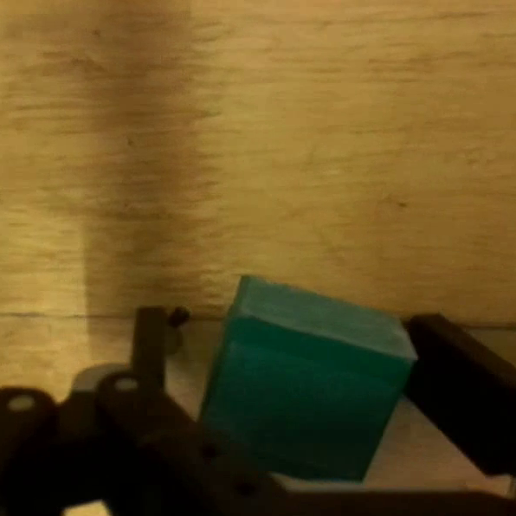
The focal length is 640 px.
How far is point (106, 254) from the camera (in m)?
0.17
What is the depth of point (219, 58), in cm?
14.7
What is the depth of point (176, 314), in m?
0.17
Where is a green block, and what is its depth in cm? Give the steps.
Position in the image: (315, 356)
Edge pixels: (214, 360), (393, 409)
Size in the image = sqrt((393 - 214)^2 + (409 - 360)^2) = 186 px
Actual size: about 4.1 cm
Distance = focal length * actual size / size in the image = 640 * 4.1 / 186 = 14.1 cm
